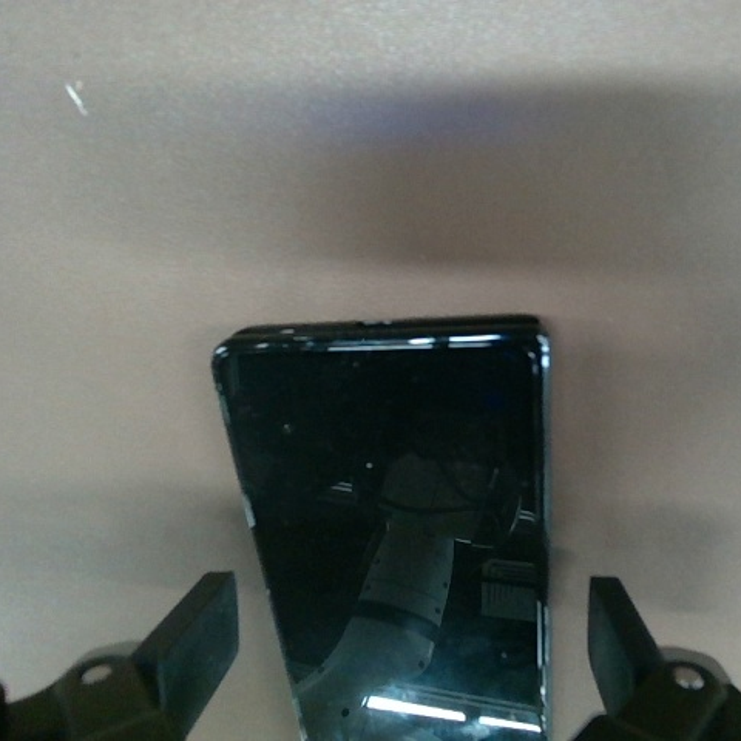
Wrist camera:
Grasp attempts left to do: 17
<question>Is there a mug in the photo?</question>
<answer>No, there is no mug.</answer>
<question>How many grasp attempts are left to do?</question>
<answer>There are 17 grasp attempts left to do.</answer>
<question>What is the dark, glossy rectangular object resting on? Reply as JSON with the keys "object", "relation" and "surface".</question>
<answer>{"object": "dark glossy rectangular object", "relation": "on", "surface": "plain beige-grey surface"}</answer>
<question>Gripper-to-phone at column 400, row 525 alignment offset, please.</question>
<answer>0.3 cm to the left, then 2.7 cm up.</answer>
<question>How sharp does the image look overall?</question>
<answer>Somewhat soft and grainy.</answer>
